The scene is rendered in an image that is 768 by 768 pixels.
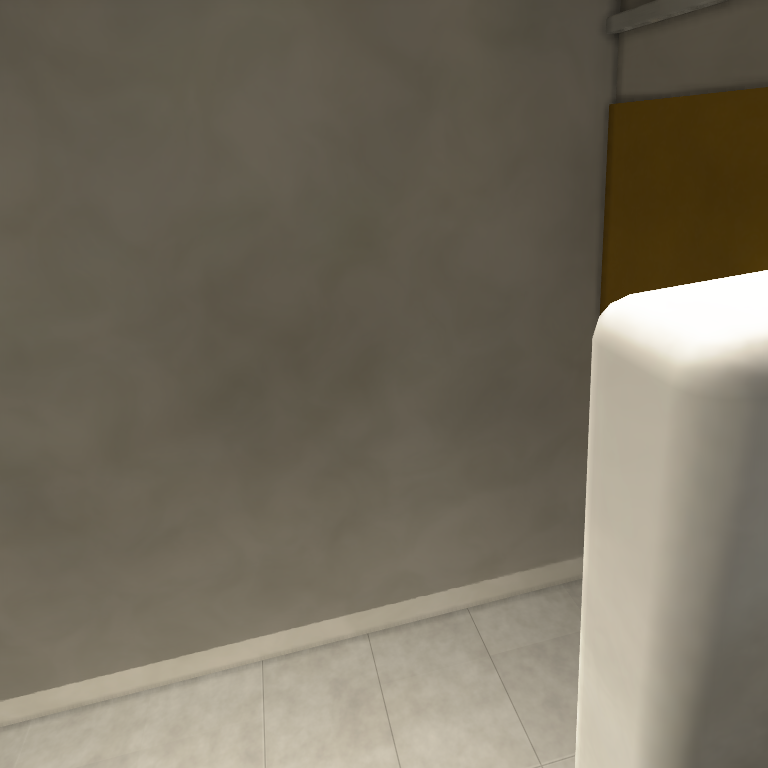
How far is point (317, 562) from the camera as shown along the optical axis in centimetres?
302.5

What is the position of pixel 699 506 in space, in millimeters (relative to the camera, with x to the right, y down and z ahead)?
(177, 69, 322)

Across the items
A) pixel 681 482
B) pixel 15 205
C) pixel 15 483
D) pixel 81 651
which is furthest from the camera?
pixel 81 651

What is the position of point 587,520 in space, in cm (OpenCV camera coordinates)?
(15.7, 10.5, 44.3)

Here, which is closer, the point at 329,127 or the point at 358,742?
the point at 329,127

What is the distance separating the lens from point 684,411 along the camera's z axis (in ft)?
1.01

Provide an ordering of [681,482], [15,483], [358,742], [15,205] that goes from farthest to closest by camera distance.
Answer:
[358,742] > [15,483] > [15,205] > [681,482]

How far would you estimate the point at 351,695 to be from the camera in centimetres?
293.7

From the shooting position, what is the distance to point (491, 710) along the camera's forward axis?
2.78 m

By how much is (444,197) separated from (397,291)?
0.44m

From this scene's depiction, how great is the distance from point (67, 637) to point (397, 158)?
277.7cm

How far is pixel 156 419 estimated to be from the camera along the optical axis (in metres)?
2.54

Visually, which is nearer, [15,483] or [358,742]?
[15,483]

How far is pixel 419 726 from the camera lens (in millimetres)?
2747

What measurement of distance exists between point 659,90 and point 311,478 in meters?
2.20

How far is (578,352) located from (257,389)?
157.9 cm

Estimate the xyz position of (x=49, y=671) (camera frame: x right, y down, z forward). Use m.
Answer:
(-1.700, 1.461, 2.925)

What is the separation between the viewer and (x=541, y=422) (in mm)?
2991

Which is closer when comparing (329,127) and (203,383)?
(329,127)

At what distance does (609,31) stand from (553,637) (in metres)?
2.91

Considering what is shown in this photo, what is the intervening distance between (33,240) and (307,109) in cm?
115.1

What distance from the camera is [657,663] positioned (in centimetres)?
38.3

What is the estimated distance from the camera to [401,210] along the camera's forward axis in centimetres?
242.7
